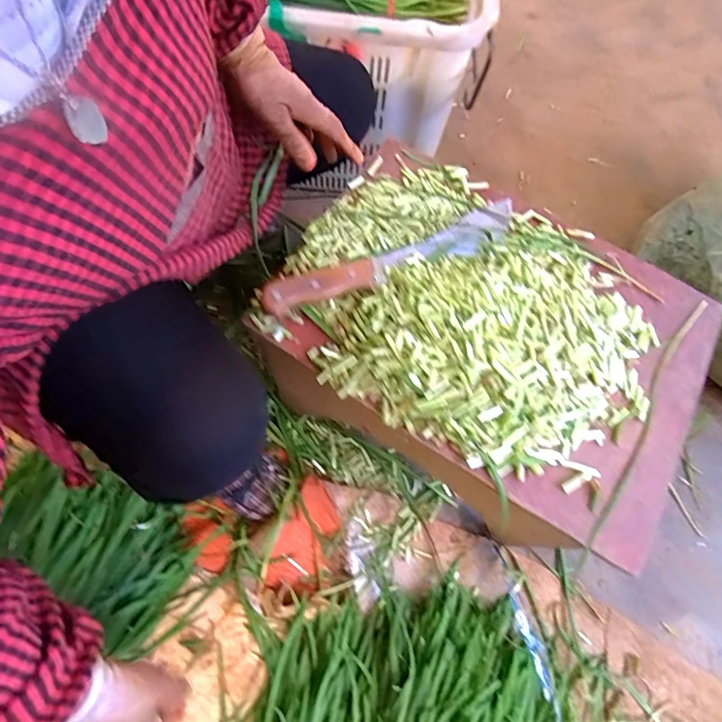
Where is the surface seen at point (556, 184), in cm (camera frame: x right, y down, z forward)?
(40.4, -36.4, 95.4)

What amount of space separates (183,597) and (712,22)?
1631mm

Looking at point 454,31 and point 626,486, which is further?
point 454,31

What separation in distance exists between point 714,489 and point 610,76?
883 mm

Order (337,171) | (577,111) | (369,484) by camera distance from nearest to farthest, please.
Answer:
(369,484) → (337,171) → (577,111)

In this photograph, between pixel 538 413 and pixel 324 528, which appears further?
pixel 324 528

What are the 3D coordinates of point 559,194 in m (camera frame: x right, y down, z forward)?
(0.404, -0.339, 0.942)

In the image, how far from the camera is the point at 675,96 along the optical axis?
39.58 inches

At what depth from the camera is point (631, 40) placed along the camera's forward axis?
1055mm

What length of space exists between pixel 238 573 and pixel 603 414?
50.9 centimetres

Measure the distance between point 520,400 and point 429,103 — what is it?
490mm

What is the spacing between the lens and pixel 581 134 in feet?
3.283

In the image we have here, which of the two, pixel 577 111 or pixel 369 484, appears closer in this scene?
pixel 369 484

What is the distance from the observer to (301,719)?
559mm

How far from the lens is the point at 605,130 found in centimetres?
99.7

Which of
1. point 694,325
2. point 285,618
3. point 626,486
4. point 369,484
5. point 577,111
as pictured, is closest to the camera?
point 626,486

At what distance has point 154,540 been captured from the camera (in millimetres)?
626

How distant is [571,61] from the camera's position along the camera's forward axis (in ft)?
3.507

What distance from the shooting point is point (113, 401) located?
37.7 cm

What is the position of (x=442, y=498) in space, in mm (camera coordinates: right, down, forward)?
(126, 213, 716)

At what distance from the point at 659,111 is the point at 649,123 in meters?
0.040

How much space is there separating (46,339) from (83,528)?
369mm

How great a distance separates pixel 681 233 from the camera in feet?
2.562
